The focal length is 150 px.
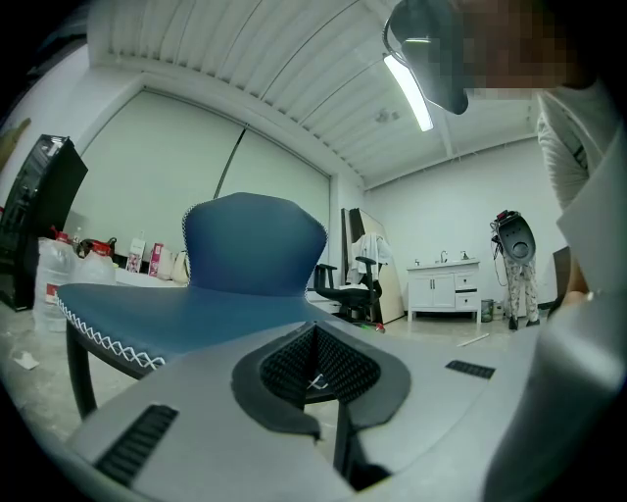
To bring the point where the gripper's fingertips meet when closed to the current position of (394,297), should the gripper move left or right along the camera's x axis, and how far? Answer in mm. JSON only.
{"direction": "right", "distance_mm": 1263}

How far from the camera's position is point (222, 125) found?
146.6 cm

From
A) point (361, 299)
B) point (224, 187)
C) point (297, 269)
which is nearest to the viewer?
point (297, 269)

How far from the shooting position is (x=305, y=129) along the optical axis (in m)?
2.087

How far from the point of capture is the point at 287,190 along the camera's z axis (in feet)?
6.835

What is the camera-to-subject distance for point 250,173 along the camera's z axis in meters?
1.718

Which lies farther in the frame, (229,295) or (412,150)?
(412,150)

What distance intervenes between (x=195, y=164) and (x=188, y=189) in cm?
33.8

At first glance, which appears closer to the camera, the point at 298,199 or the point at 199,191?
the point at 199,191

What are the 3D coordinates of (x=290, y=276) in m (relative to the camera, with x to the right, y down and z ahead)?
(-0.076, 0.082, 0.458)

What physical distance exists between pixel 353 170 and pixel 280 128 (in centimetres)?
177.2

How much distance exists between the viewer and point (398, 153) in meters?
2.343

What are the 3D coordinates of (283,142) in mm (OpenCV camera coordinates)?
(-501, -1761, 2059)

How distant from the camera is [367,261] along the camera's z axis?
126.4 centimetres

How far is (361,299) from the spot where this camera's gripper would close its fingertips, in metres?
1.254

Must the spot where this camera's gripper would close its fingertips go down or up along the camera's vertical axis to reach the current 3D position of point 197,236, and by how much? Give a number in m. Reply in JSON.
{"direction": "up", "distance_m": 0.097}

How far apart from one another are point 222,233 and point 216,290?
0.173 meters

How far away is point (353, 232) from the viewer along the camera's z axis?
238.1cm

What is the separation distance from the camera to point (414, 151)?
7.217 ft

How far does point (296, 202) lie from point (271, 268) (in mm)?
1908

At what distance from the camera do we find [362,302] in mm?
1254

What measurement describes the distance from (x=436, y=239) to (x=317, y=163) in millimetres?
2519

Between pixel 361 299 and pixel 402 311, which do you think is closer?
pixel 361 299

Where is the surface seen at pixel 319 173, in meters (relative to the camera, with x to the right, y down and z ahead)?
(0.102, -1.505, 2.652)

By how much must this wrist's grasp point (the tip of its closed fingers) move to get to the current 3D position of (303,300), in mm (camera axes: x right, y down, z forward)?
(-42, 95, 321)

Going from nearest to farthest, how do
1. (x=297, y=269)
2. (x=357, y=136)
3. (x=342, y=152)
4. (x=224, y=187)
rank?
(x=297, y=269)
(x=224, y=187)
(x=357, y=136)
(x=342, y=152)

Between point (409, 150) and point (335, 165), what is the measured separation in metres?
1.487
